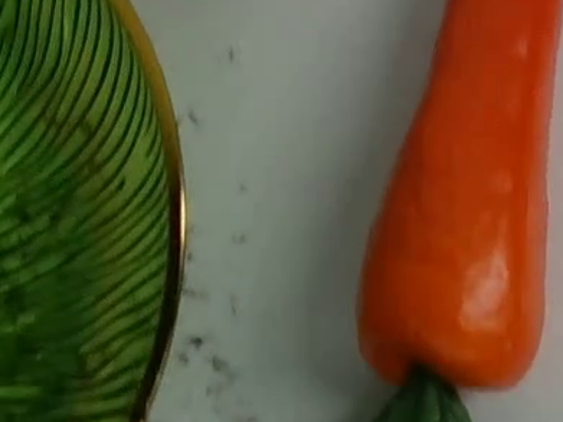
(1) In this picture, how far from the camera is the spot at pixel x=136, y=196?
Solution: 29.3 centimetres
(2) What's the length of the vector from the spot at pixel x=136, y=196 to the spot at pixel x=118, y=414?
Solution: 4.8 centimetres
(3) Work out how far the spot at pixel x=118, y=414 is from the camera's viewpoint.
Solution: 28.4 centimetres
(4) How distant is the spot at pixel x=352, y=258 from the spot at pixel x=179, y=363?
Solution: 4.8 centimetres
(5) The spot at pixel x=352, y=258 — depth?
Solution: 30.5 centimetres
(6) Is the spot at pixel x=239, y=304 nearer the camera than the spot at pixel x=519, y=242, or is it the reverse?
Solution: The spot at pixel x=519, y=242
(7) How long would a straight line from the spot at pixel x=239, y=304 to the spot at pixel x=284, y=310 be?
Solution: 1.1 centimetres
